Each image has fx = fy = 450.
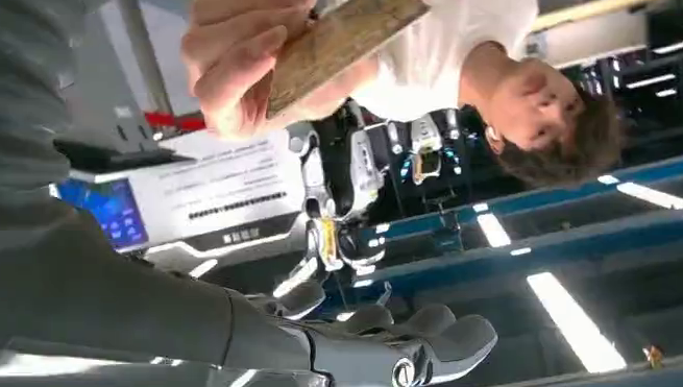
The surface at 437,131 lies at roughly 14.0 feet from the camera.
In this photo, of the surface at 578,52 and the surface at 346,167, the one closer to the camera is the surface at 346,167.
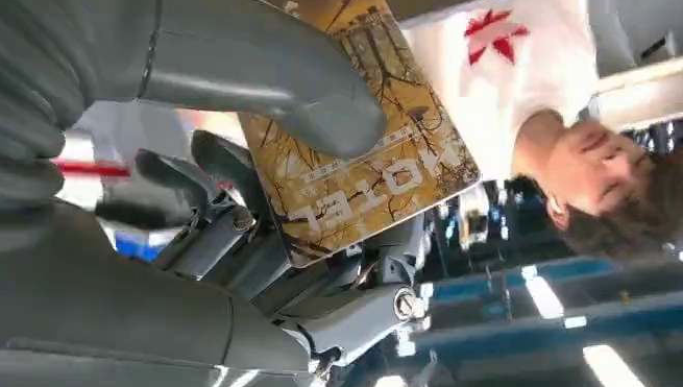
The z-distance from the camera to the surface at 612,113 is 8.4 feet.
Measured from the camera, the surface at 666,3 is 7.9 feet away.
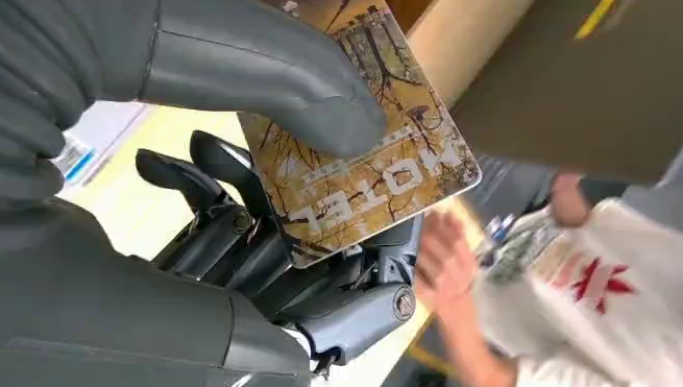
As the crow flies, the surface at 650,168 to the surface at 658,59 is 0.4 feet.
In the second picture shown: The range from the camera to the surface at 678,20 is 7.8 feet.
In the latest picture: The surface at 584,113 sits 1.1 feet from the camera.
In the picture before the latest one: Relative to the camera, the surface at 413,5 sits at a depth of 0.7 feet.
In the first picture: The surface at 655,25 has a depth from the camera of 8.1 feet.
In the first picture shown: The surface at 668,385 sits 6.4 feet from the camera.
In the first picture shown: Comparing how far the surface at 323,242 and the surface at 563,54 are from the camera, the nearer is the surface at 323,242.
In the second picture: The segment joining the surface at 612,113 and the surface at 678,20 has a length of 1.9 feet.
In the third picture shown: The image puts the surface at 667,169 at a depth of 0.9 feet.
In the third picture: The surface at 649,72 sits 1.1 feet from the camera.
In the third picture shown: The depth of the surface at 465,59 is 1.6 feet.
